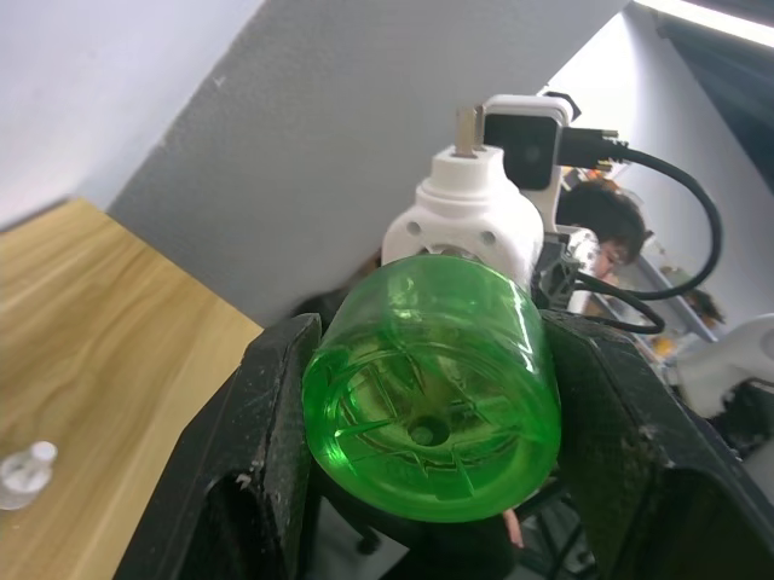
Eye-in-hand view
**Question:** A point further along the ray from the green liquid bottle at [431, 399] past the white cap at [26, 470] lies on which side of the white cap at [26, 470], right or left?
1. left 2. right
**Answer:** 1. left

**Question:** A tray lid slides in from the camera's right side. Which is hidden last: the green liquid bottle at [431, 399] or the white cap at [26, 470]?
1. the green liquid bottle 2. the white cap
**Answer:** 2. the white cap

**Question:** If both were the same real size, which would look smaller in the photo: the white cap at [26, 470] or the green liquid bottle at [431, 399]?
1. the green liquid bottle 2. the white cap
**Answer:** 2. the white cap

